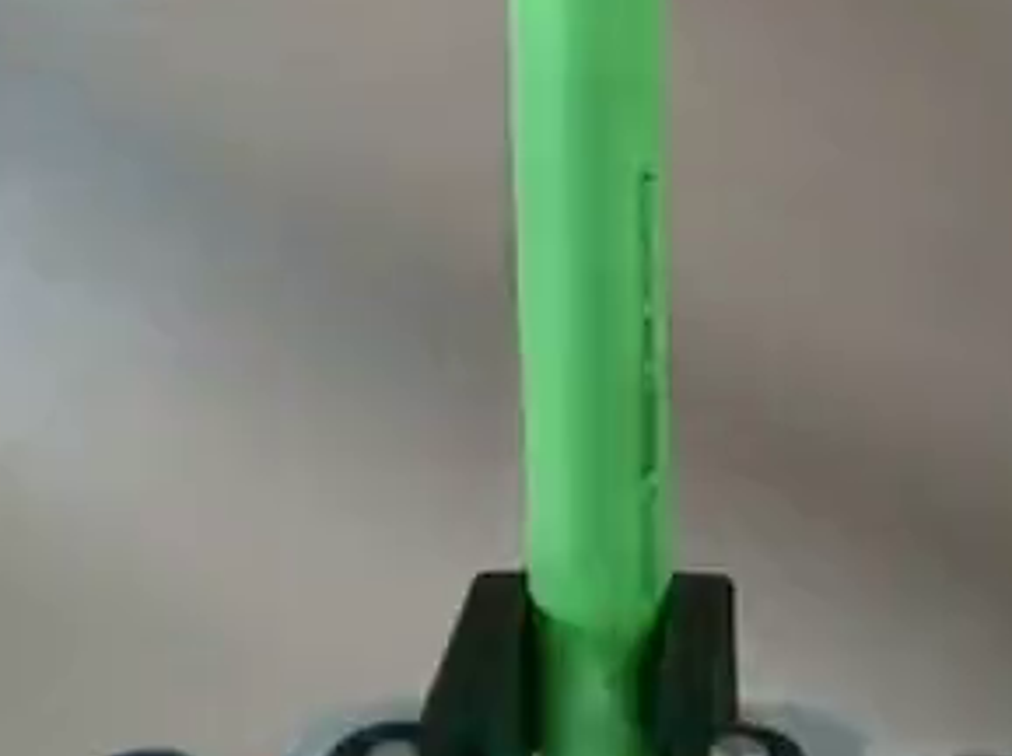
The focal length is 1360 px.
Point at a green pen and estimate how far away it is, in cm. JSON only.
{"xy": [593, 187], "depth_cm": 13.0}
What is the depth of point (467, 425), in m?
0.541
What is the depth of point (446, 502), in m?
0.544
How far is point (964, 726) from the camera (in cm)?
50.8
